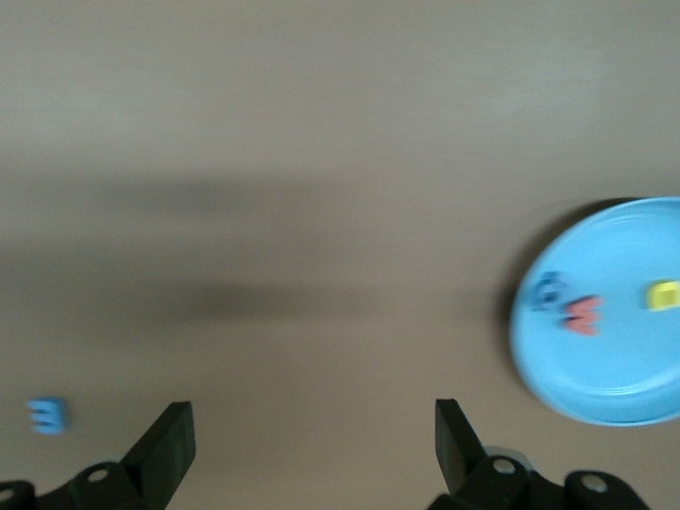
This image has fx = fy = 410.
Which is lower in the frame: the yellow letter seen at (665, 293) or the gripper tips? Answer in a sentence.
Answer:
In the frame, the gripper tips appear lower than the yellow letter seen at (665, 293).
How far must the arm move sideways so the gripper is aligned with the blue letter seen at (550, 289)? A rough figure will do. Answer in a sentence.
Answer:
The left-right offset of the blue letter seen at (550, 289) with respect to the end effector is 18 cm right.
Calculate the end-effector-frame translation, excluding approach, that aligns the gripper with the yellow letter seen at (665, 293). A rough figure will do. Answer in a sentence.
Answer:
To line the gripper up with the yellow letter seen at (665, 293), it should move 28 cm right and 1 cm up.
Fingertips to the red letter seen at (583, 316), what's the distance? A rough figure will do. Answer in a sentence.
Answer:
The red letter seen at (583, 316) lies roughly 28 cm from the fingertips.
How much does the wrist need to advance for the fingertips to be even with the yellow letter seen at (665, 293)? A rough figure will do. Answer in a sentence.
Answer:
The yellow letter seen at (665, 293) lies ahead of the gripper tips, along the gripper axis, by 17 cm.
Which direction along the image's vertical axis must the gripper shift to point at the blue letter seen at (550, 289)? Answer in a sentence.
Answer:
In the gripper's camera frame, the direction toward the blue letter seen at (550, 289) is up.
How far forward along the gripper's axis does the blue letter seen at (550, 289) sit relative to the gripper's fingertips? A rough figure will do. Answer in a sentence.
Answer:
The remaining forward travel before the fingers are even with the blue letter seen at (550, 289) is 17 cm.
